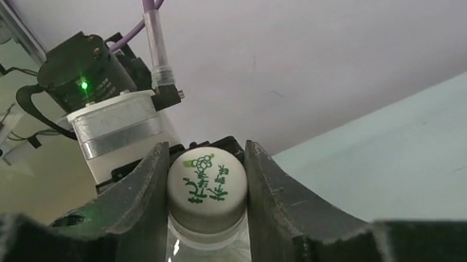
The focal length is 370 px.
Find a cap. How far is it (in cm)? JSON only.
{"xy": [206, 184], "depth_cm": 11.8}
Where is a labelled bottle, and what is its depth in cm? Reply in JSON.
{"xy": [213, 231], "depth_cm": 11.7}
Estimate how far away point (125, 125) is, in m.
0.20
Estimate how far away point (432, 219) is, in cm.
54.5
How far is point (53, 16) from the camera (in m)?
0.81
